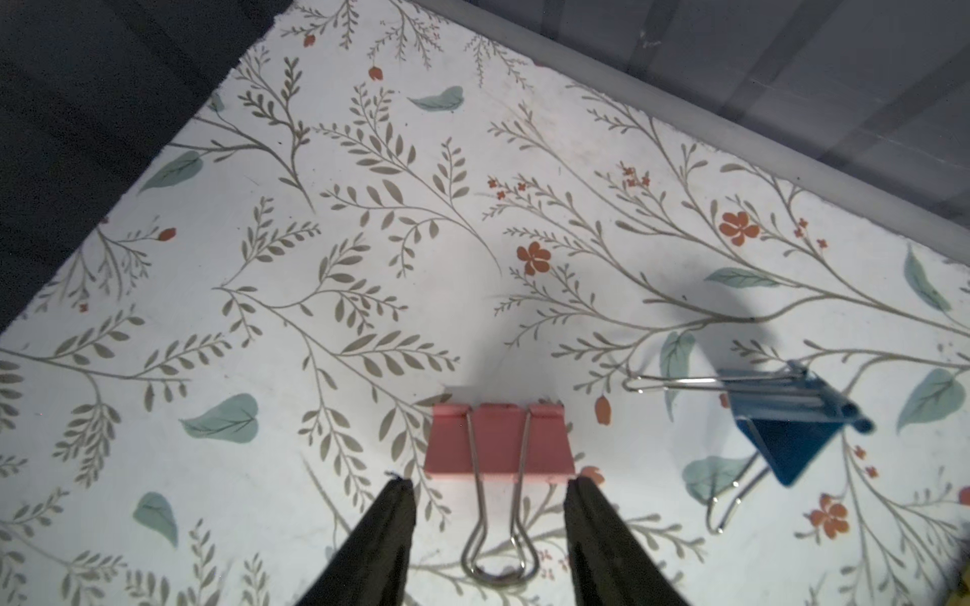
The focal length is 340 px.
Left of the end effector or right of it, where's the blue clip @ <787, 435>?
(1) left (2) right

2

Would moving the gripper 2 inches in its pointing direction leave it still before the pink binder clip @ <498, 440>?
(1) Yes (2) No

2

